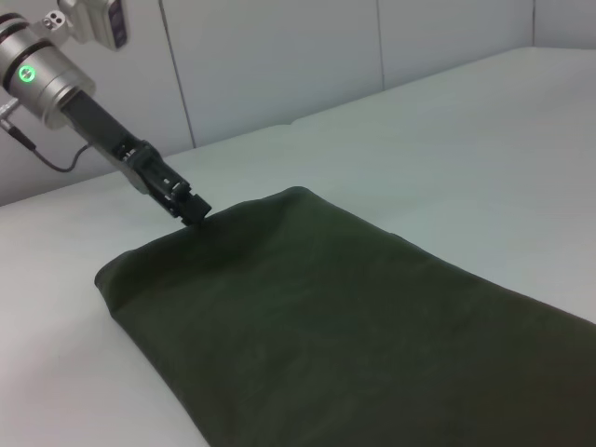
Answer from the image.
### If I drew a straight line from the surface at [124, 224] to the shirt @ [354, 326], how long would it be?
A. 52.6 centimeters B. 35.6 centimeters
B. 35.6 centimeters

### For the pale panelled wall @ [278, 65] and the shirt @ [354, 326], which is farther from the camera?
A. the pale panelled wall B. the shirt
A. the pale panelled wall

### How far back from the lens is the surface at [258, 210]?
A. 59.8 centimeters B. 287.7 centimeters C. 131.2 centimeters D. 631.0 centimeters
A. 59.8 centimeters

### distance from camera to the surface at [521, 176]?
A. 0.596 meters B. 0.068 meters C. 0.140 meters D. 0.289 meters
A. 0.596 meters

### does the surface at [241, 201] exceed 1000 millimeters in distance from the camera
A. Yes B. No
B. No

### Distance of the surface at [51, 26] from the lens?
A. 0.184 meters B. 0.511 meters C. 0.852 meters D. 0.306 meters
B. 0.511 meters

